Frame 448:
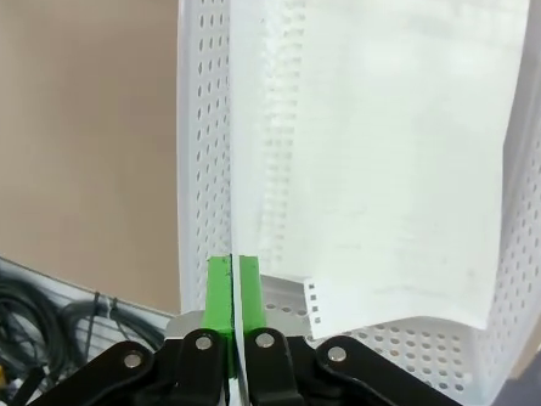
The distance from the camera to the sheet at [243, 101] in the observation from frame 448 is 26 cm.
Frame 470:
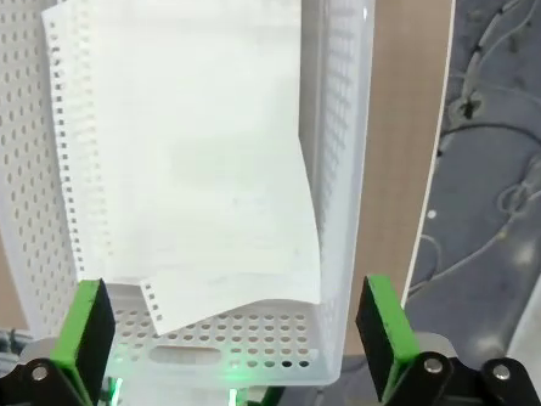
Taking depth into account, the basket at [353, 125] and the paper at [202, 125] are 11 cm apart.
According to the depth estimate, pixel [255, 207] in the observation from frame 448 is 30 cm from the camera.
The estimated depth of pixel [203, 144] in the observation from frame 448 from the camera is 24 cm.
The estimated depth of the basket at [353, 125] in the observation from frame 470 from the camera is 22 cm.
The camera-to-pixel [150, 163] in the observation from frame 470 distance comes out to 29 cm.
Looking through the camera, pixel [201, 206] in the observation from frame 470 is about 30 cm away.
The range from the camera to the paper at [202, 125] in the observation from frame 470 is 28 cm.
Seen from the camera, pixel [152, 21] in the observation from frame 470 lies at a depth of 25 cm.
